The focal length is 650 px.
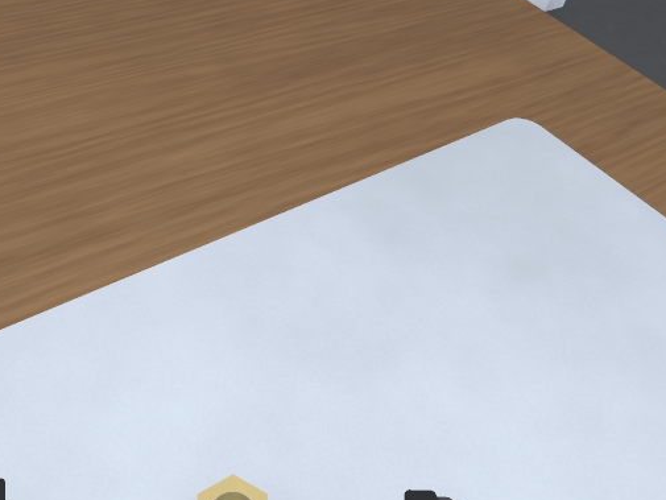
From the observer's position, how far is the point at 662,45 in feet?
6.426

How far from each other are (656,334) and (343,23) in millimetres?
197

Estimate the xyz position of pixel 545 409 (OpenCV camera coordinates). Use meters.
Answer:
(0.059, 0.045, 0.187)

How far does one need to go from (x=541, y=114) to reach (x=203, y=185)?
0.152 meters

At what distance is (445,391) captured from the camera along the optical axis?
186 mm

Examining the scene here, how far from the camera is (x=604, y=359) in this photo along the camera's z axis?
0.202 meters

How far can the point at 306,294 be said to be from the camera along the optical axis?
0.658 ft

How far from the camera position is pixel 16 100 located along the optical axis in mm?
242

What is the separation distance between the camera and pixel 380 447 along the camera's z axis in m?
0.171

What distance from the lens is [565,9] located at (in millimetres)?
2029

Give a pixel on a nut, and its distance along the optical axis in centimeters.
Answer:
(236, 498), 15.1 centimeters

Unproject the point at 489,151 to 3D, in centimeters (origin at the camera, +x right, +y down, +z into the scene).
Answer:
(6.2, -3.9, 26.3)

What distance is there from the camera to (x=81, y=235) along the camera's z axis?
20.3 centimetres
